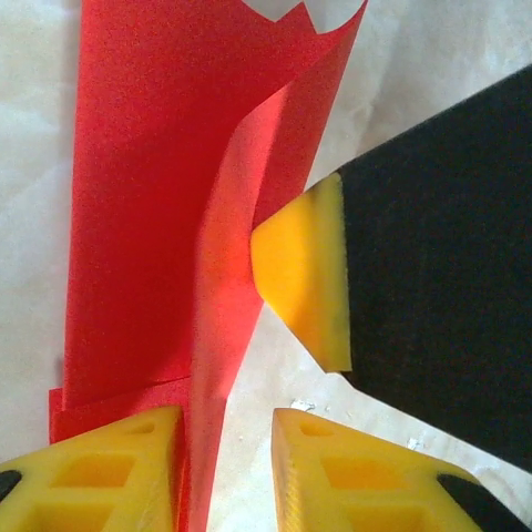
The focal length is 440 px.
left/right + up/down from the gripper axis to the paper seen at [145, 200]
Left: 1.9 centimetres; up: 4.2 centimetres.
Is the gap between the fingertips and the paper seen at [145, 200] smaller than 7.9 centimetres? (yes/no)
Yes.
